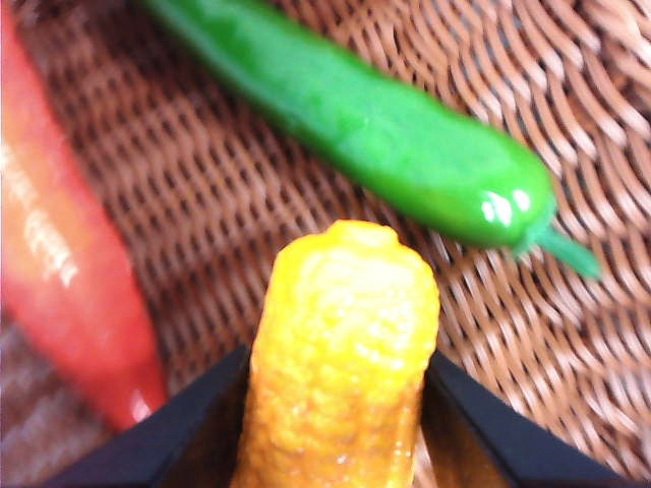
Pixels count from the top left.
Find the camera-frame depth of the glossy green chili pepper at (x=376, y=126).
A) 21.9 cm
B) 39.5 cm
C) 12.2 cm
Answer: C)
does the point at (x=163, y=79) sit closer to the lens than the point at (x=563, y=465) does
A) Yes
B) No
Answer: B)
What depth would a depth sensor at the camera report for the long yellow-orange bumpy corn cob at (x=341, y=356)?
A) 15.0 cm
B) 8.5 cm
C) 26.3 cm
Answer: B)
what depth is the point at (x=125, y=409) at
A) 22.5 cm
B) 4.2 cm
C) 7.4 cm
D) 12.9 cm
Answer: D)
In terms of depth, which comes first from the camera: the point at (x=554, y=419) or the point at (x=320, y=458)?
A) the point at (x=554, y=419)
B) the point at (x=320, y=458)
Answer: B)
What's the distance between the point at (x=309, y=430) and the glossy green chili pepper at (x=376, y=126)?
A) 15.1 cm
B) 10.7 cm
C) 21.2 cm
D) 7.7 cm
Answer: D)
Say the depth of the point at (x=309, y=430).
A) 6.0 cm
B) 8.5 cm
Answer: B)
